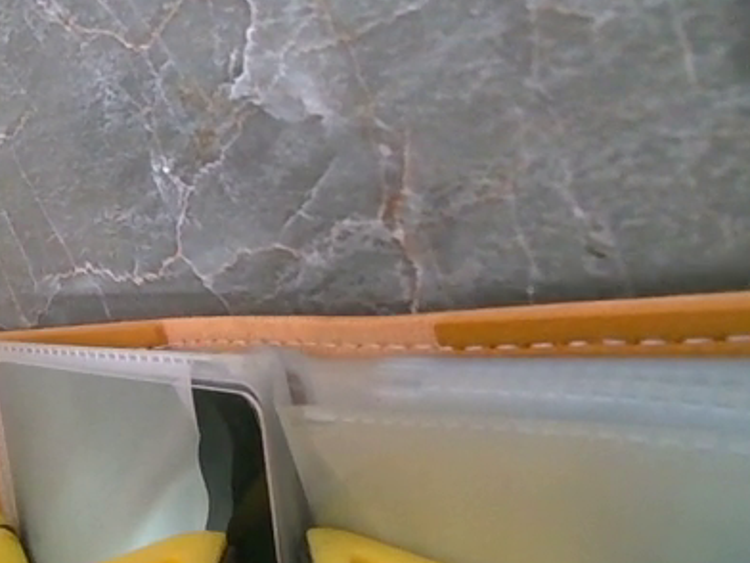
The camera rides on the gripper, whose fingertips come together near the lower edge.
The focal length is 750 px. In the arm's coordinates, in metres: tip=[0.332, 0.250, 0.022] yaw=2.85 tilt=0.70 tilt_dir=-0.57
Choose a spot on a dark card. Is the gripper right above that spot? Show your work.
Dark card: pixel (226, 449)
Spot straight below the gripper: (269, 560)
Offset right in the image ≈ -0.007 m
Offset up in the image ≈ 0.015 m
Image right, in the arm's axes = (cos(yaw), sin(yaw)) = (cos(2.85), sin(2.85)) = (-0.958, 0.287)
Image up, in the arm's axes = (-sin(yaw), cos(yaw)) = (-0.287, -0.958)
Move = offset right * image right + offset up * image up = -0.007 * (-0.958, 0.287) + 0.015 * (-0.287, -0.958) = (0.002, -0.016) m
New position = tip + move = (0.332, 0.250) + (0.002, -0.016) = (0.334, 0.234) m
Length of the move = sqrt(0.002^2 + (-0.016)^2) = 0.016 m
Lined up (within 0.02 m)? 0.016 < 0.02, so yes
